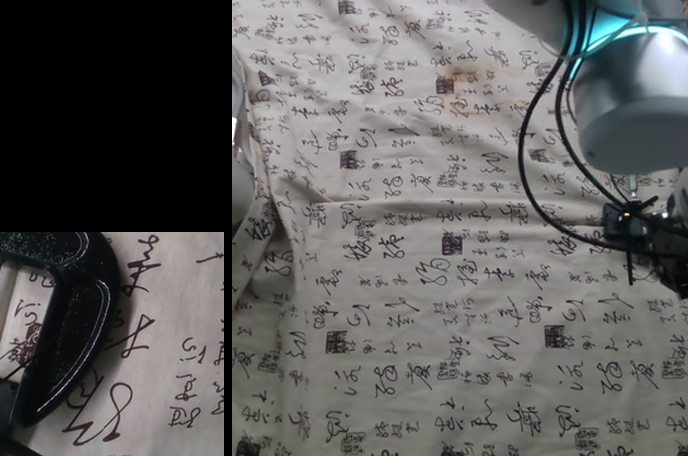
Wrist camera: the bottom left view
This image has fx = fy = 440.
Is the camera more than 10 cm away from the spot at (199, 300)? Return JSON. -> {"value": true}
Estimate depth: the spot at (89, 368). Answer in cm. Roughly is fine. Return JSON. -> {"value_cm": 27}
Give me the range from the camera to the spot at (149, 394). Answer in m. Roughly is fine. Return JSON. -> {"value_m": 0.28}
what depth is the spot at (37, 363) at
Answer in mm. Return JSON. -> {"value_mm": 268}
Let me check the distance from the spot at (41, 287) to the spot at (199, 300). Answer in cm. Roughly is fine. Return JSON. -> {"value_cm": 10}
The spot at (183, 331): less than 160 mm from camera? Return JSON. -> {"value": false}
